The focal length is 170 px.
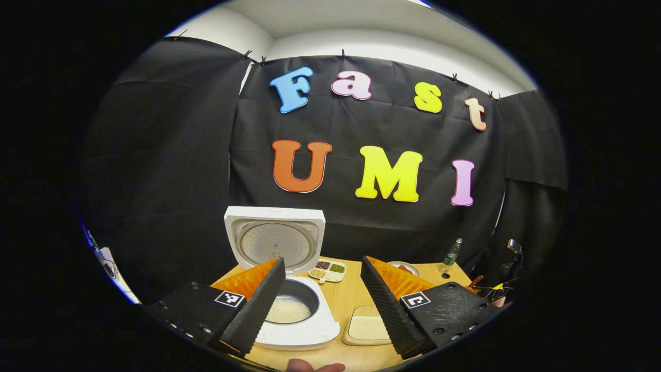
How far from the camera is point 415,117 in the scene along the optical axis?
71.6cm

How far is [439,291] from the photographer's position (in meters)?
0.062

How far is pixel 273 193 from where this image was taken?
85.9cm

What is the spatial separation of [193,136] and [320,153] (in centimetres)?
65.6

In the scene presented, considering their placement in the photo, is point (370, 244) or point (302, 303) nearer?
point (302, 303)

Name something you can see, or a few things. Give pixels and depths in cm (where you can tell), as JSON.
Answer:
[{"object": "small seasoning dish", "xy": [328, 269], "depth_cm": 64.1}, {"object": "white rice cooker", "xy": [310, 330]}, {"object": "rice container", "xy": [366, 327]}]

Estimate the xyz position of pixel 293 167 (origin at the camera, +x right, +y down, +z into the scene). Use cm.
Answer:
(-19.0, -12.3, 83.8)

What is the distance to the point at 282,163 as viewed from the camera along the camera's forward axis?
2.744 feet

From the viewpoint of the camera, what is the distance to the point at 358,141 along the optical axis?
0.796 metres

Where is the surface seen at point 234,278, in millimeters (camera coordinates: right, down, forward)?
(-70, 77, 90)

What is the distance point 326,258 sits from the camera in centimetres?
73.7

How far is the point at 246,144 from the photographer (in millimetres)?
809

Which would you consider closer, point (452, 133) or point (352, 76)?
point (452, 133)

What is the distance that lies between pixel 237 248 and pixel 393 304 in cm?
39.3

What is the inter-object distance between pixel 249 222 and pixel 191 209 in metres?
0.557

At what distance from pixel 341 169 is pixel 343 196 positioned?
15.8 cm

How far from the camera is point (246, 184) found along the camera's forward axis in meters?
0.845

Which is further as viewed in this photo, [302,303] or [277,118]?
[277,118]
